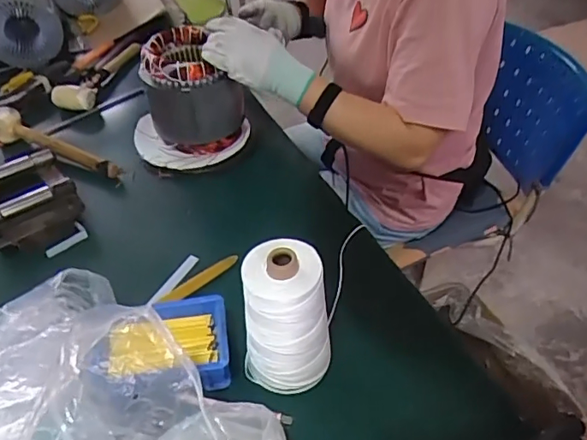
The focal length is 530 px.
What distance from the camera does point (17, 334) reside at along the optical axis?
0.558 m

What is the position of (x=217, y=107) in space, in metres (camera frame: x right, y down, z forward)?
(-0.125, -0.185, 0.868)

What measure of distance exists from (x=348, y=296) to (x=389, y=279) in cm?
7.3

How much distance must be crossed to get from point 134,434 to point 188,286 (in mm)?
259

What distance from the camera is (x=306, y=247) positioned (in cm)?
52.7

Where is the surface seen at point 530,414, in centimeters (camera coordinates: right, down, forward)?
(46.4, 38.2, 103.4)

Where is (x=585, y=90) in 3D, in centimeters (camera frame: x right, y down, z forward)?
(60.3, -26.8, 108.8)

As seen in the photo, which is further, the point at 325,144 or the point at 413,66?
the point at 325,144

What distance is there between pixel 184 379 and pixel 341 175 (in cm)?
71.0

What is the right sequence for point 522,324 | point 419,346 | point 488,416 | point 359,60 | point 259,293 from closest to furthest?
point 259,293, point 488,416, point 419,346, point 359,60, point 522,324

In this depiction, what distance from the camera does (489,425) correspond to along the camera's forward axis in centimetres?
58.6

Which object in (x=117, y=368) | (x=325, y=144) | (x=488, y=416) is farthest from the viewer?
(x=325, y=144)

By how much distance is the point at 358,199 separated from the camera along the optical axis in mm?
1058

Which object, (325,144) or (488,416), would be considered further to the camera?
(325,144)

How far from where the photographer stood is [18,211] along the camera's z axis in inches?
30.16

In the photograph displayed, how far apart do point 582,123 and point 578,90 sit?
0.279 feet

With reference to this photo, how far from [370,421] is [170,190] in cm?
45.9

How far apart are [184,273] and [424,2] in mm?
508

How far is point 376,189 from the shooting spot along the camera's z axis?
1.053 meters

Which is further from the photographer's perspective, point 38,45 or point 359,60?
point 38,45

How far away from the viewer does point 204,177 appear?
0.845m

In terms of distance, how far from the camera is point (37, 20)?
1.166m

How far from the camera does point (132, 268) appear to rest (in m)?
0.783
